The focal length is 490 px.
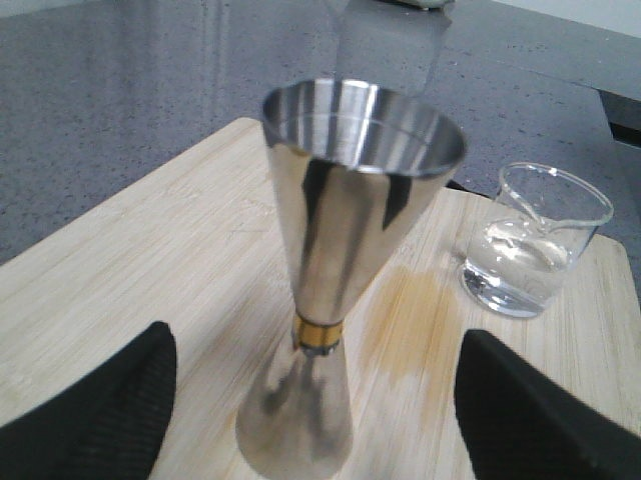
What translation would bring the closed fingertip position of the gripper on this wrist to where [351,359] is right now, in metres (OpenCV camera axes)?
(0.013, 0.025, 0.089)

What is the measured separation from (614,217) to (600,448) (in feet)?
1.223

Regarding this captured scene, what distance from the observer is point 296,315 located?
0.449ft

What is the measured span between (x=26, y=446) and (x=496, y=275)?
219mm

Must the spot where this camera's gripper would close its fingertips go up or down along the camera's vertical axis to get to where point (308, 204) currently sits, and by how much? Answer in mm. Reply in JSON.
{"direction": "up", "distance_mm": 36}

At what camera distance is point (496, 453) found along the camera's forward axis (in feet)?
0.314

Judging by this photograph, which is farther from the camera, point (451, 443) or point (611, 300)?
point (611, 300)

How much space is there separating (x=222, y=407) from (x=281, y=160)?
11.6cm

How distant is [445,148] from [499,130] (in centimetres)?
42.3

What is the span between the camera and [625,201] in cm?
41.7

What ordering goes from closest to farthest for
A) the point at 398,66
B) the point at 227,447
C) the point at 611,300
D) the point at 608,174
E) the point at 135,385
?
the point at 135,385
the point at 227,447
the point at 611,300
the point at 608,174
the point at 398,66

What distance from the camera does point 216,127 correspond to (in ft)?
1.285

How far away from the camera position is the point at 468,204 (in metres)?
0.329

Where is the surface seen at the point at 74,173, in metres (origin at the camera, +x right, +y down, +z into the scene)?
(-0.150, -0.028, 0.303)

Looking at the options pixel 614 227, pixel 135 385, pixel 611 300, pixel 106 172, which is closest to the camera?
pixel 135 385

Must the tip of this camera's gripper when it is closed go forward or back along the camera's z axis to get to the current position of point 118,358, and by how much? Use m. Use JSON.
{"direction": "back", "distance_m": 0.023}

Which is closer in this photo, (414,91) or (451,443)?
(451,443)

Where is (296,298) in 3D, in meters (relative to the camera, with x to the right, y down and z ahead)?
(-0.006, 0.021, 0.129)

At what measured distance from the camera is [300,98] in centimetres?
11.5

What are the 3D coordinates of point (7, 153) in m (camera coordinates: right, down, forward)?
(-0.193, -0.041, 0.307)

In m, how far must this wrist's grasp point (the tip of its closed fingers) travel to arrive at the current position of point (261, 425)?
0.057

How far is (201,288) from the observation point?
222mm

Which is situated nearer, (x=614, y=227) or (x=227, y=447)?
(x=227, y=447)

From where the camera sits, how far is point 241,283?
0.753 feet

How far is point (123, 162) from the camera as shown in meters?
0.324

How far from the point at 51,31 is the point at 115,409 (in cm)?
52.1

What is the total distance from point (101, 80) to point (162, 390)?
1.272 feet
